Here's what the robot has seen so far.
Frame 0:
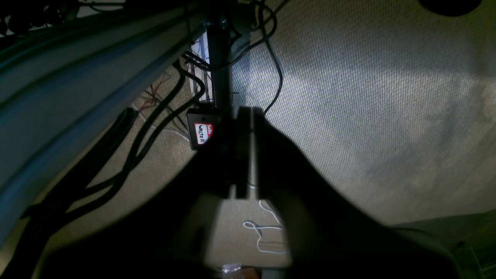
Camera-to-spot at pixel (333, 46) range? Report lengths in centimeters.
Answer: 61.5
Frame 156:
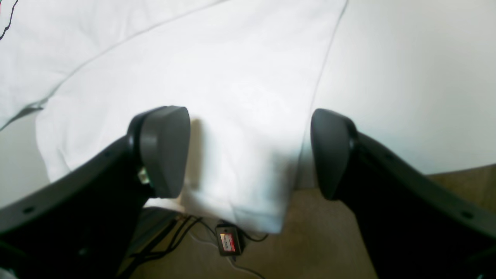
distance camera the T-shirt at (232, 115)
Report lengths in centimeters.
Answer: 13.8
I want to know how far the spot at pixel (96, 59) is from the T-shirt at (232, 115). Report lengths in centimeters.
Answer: 12.3
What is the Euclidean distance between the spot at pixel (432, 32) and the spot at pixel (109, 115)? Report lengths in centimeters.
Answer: 21.3
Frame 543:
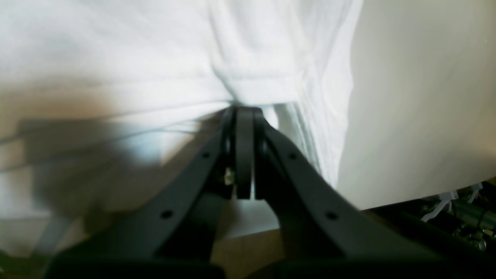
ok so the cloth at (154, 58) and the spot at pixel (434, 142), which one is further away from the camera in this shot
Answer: spot at pixel (434, 142)
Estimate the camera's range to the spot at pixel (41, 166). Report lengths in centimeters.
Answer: 9.5
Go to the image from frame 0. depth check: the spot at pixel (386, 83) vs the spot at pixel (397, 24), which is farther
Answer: spot at pixel (386, 83)
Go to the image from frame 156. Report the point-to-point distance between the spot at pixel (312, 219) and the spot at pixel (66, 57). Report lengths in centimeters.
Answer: 79.7
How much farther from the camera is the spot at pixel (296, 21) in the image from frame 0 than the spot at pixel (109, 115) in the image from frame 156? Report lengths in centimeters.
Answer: 41.5
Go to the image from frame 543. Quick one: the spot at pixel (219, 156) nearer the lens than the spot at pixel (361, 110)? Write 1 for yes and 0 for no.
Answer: 1
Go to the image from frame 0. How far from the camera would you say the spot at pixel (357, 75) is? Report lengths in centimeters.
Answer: 66.1
